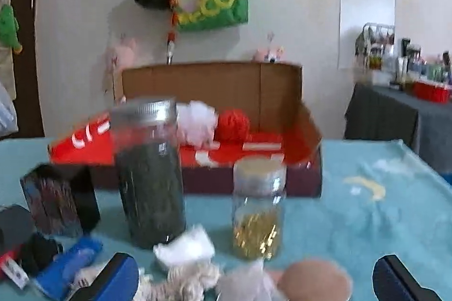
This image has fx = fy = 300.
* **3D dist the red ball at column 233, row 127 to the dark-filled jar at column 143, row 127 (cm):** 29.9
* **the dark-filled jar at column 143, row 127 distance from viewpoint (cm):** 20.6
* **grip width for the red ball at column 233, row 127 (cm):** 5.6
